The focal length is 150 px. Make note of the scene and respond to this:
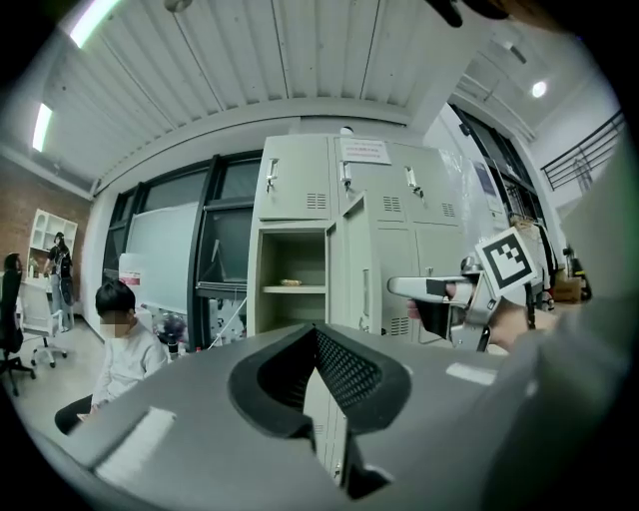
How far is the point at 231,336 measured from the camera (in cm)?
135.9

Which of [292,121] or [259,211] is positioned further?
[292,121]

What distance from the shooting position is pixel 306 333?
9.5 cm

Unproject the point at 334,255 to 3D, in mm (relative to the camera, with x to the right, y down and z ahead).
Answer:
(56, 2, 482)

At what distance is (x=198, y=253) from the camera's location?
1.23 metres

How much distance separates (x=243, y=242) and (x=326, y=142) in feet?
3.86

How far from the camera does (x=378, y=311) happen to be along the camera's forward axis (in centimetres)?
23.8

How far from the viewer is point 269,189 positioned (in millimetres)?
528

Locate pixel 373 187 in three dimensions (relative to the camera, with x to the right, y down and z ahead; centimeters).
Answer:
(21.9, -26.2, 53.7)

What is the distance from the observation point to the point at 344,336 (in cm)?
8.8

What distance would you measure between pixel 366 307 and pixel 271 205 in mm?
462

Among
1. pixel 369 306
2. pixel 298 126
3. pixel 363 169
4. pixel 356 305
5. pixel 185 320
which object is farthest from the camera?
pixel 185 320

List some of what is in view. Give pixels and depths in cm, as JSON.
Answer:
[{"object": "door", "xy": [350, 259], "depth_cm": 35.5}]

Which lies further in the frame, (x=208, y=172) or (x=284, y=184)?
(x=208, y=172)

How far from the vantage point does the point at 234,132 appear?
3.878ft

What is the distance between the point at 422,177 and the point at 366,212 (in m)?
0.54

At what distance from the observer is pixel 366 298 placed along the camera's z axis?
0.866 feet

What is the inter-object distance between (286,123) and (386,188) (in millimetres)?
1315
